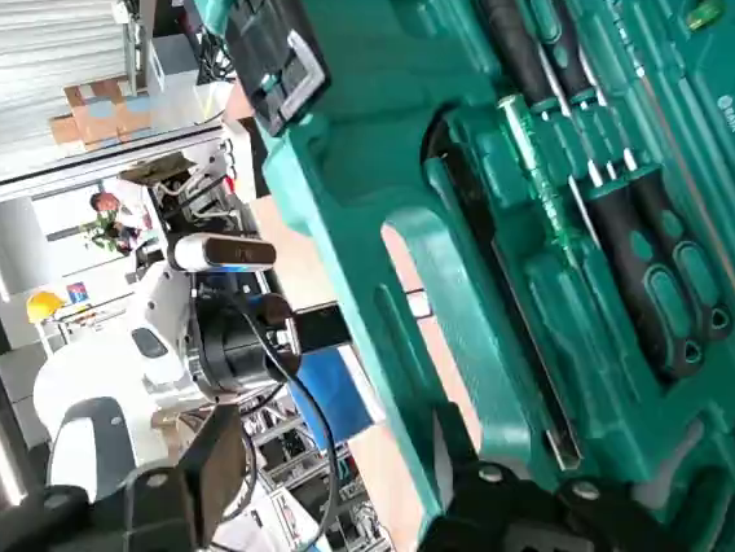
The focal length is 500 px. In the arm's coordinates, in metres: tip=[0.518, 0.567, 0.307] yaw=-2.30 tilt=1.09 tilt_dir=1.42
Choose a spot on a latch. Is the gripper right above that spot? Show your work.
Latch: pixel (274, 46)
Going straight down, the gripper lands at: (536, 312)
Error right in the image ~ -0.067 m
Error up in the image ~ 0.094 m
Image right, in the arm's axes = (cos(yaw), sin(yaw)) = (cos(-2.30), sin(-2.30)) = (-0.666, -0.746)
Image up, in the arm's axes = (-sin(yaw), cos(yaw)) = (0.746, -0.666)
Move = error right * image right + error up * image up = -0.067 * (-0.666, -0.746) + 0.094 * (0.746, -0.666) = (0.115, -0.013) m
Target = tip + move = (0.518, 0.567) + (0.115, -0.013) = (0.633, 0.554) m
Distance to move = sqrt(0.115**2 + (-0.013)**2) = 0.116 m
Lined up (within 0.02 m)? 0.116 >= 0.02, so no
